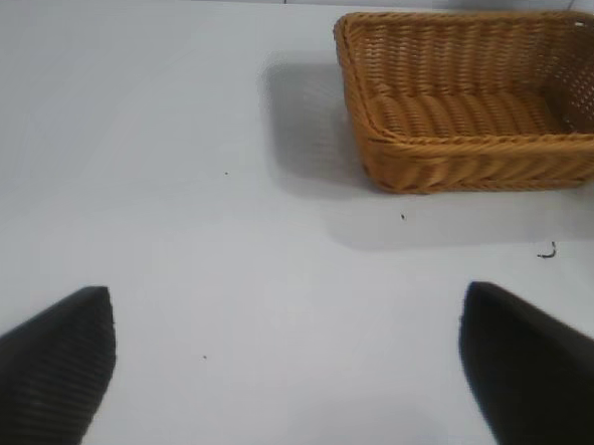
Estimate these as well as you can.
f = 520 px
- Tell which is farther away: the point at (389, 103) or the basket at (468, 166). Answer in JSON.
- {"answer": "point at (389, 103)"}
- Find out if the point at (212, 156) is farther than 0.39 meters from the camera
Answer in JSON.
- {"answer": true}
